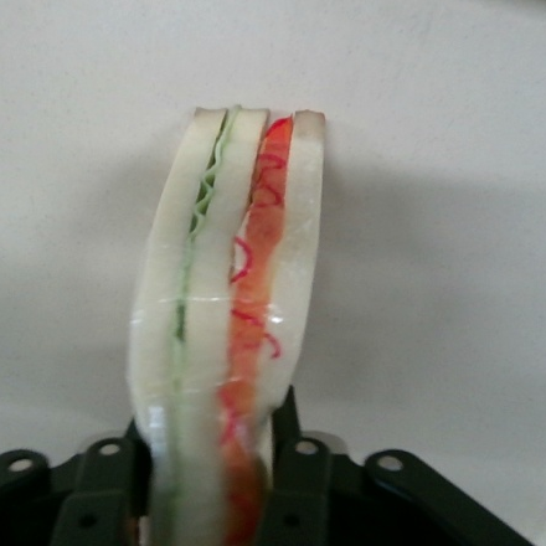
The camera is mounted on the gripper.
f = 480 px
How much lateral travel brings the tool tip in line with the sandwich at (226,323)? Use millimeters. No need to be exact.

right by 3

